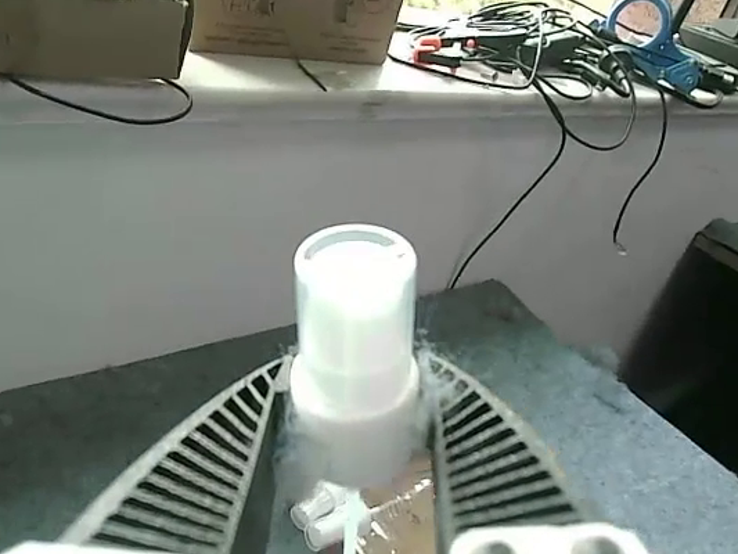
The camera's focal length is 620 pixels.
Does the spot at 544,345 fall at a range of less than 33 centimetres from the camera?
no
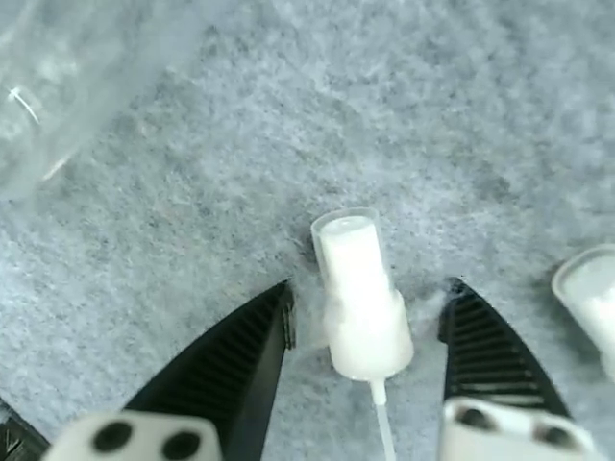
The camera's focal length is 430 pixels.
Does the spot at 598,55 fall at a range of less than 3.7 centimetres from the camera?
no
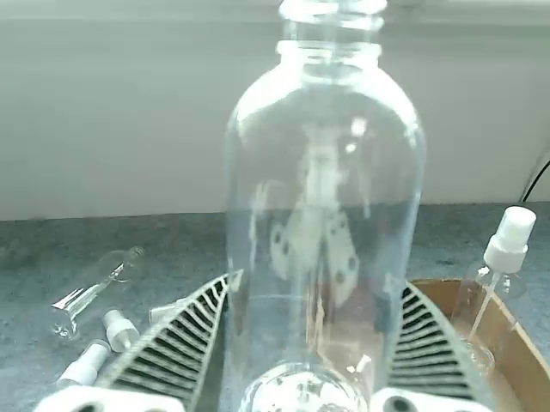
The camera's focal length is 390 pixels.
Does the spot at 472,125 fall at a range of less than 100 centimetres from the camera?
yes
